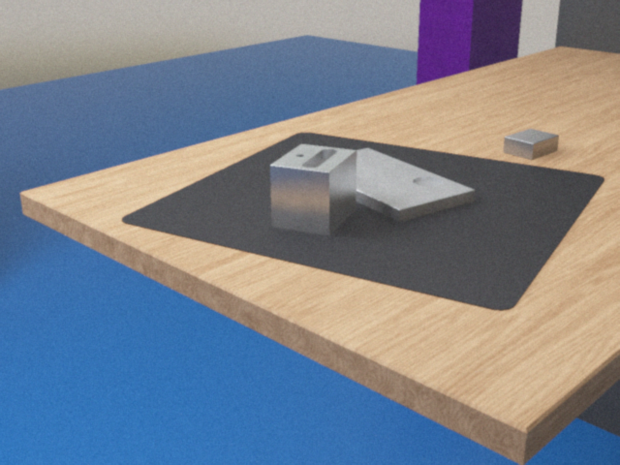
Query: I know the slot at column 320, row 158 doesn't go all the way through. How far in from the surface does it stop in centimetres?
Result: 1.0 centimeters
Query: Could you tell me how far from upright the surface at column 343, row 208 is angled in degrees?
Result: 0°
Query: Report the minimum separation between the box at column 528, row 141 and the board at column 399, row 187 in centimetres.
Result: 15.5 centimeters
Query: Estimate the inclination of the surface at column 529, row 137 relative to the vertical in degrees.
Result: 89°
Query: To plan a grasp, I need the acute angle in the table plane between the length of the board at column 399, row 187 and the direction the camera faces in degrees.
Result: 33°
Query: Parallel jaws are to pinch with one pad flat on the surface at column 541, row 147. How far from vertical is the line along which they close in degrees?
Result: 89°
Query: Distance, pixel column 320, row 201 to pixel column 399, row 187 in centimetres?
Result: 13.1 centimeters
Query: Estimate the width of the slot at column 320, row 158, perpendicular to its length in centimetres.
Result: 1.7 centimeters
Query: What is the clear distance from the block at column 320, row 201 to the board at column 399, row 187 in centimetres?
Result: 1.5 centimeters
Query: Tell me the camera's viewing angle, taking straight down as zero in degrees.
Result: 67°
